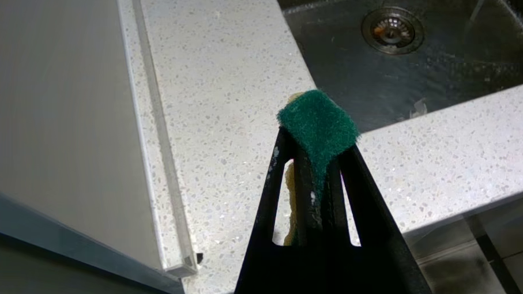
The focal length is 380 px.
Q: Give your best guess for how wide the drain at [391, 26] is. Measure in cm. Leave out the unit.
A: 11.7
